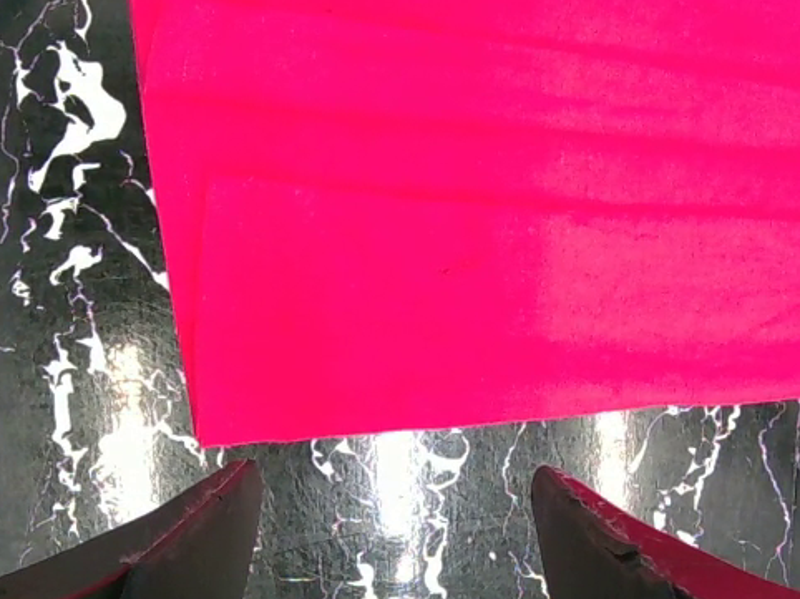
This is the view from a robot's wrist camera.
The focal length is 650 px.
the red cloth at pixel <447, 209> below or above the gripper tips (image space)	above
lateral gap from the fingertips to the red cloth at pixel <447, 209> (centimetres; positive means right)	2.0
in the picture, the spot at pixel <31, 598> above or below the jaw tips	below
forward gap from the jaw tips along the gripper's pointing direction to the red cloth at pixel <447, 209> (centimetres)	16.9
